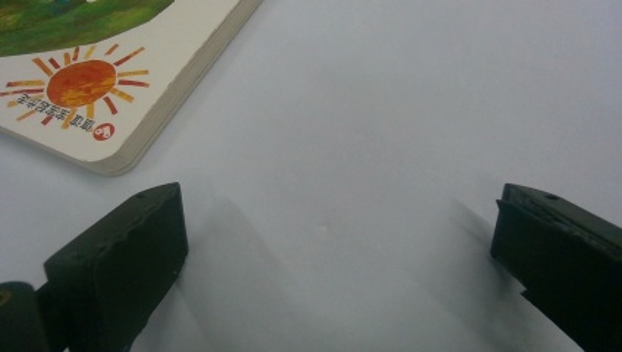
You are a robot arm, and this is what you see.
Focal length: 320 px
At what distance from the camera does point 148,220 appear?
The depth is 67 mm.
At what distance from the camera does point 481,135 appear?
The depth is 114 mm.
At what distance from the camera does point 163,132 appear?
The depth is 114 mm.
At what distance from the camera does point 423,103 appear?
The depth is 121 mm.
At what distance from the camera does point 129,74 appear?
The depth is 112 mm.
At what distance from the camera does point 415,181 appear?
The depth is 105 mm.
